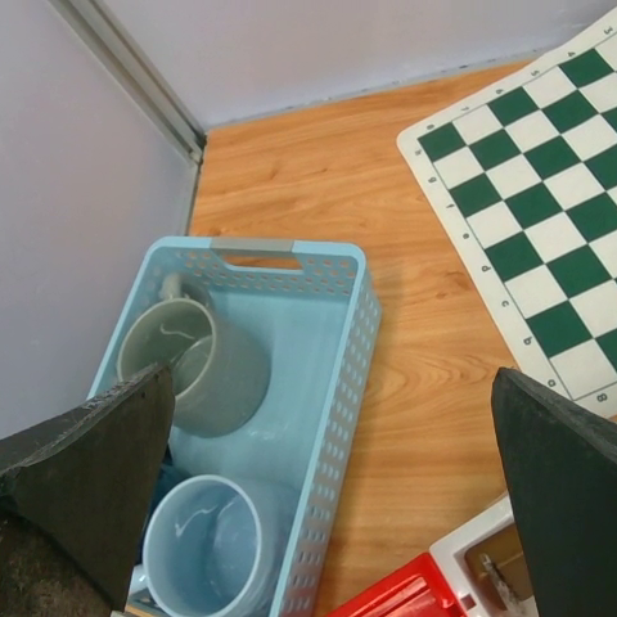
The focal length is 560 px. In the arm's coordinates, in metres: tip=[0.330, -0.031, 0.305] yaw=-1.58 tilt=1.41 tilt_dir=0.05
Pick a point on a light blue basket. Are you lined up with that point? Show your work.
Light blue basket: at (306, 309)
Spot straight below the gripper: (474, 527)
Gap right in the picture ≈ -0.129 m
Gap up in the picture ≈ 0.193 m
Picture right, in the arm's axes = (cos(yaw), sin(yaw)) = (cos(-1.58), sin(-1.58)) = (-0.009, -1.000)
Picture up, in the arm's axes = (-sin(yaw), cos(yaw)) = (1.000, -0.009)
Move = gap right × picture right + gap up × picture up = -0.129 × (-0.009, -1.000) + 0.193 × (1.000, -0.009) = (0.194, 0.127) m
Goal = tip + move = (0.330, -0.031) + (0.194, 0.127) = (0.524, 0.096) m
Length of the move = √(0.194² + 0.127²) = 0.232 m
Lined up (within 0.02 m)? 0.232 ≥ 0.02, so no
